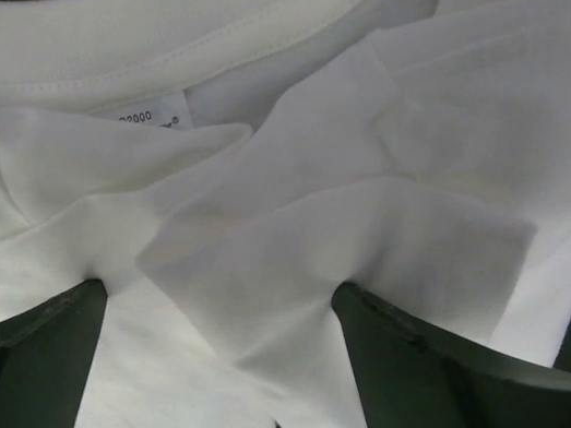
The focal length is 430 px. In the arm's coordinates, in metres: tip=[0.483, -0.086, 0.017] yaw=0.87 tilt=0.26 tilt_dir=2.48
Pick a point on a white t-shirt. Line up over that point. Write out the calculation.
White t-shirt: pixel (404, 173)
Going straight down, the gripper lands at: (219, 295)
Error right in the image ≈ 0.053 m
Error up in the image ≈ 0.047 m
Image right, in the arm's axes = (cos(yaw), sin(yaw)) = (cos(0.87), sin(0.87)) = (0.645, 0.764)
Image up, in the arm's axes = (-sin(yaw), cos(yaw)) = (-0.764, 0.645)
Move = error right × image right + error up × image up = 0.053 × (0.645, 0.764) + 0.047 × (-0.764, 0.645) = (-0.002, 0.071) m
New position = tip + move = (0.483, -0.086) + (-0.002, 0.071) = (0.481, -0.015) m
Length of the move = √((-0.002)² + 0.071²) = 0.071 m
Lined up before the move (within 0.02 m)? 0.071 ≥ 0.02, so no
